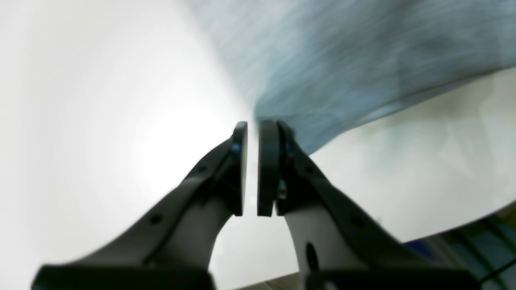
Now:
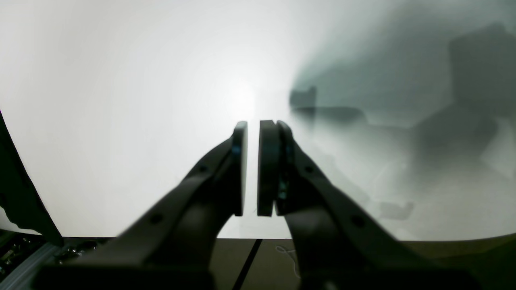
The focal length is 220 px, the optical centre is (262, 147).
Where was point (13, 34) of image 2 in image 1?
out of view
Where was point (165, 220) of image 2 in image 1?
on the gripper
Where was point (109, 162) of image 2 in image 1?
[13, 271]
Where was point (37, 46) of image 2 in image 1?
out of view
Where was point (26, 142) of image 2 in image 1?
out of view
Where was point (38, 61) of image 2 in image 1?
out of view
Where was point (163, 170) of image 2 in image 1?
hidden
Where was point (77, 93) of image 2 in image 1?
out of view
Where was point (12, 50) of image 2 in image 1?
out of view
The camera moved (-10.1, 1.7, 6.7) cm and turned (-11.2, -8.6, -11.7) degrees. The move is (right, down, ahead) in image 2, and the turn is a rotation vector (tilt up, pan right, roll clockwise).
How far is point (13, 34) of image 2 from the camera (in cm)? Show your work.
Same point in image 1: out of view, so can't triangulate
Depth ≈ 20.6 cm
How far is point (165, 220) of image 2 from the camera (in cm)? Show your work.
Same point in image 1: it moves with the camera, so can't triangulate
Depth ≈ 6.1 cm
